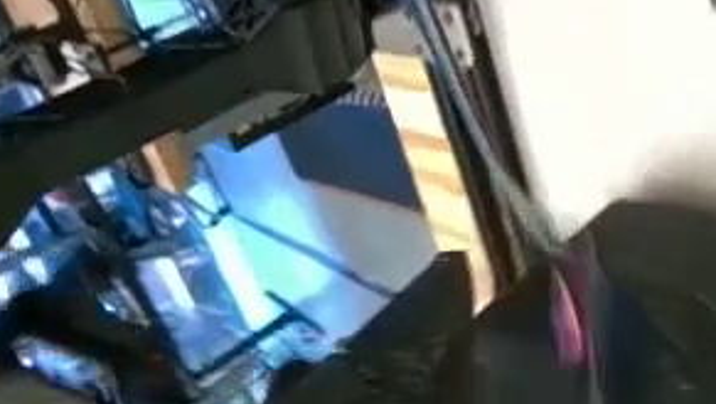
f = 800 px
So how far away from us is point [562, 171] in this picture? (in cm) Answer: 61.5 cm
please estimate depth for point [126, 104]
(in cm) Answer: 47.8 cm
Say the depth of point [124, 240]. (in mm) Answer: 4094 mm
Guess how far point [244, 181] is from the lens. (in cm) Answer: 397.5 cm
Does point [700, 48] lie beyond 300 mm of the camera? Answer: yes
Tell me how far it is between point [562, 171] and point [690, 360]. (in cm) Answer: 56.2 cm
